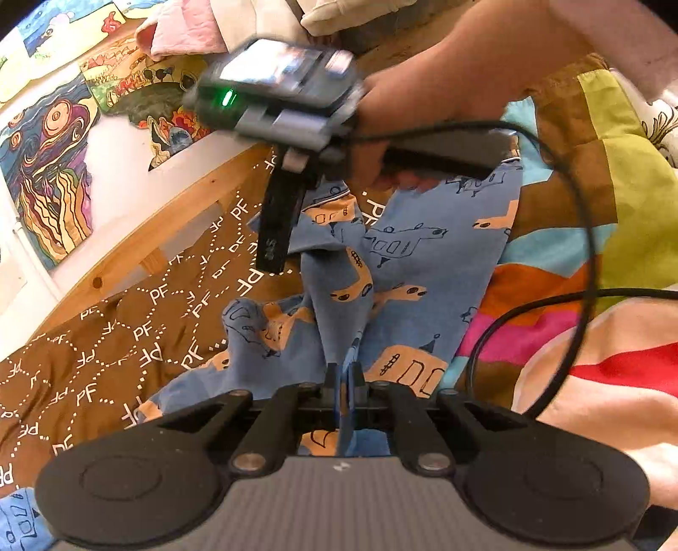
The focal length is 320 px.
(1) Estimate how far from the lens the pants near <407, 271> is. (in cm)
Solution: I'd estimate 24.4 cm.
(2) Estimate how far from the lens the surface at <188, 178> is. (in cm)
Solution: I'd estimate 56.8 cm.
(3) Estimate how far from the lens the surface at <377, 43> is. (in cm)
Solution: I'd estimate 49.6 cm.
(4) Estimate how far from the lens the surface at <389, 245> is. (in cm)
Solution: I'd estimate 29.0 cm.
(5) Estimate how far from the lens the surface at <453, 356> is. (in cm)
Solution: I'd estimate 16.0 cm.
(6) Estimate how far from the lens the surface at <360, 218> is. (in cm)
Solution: I'd estimate 33.1 cm.
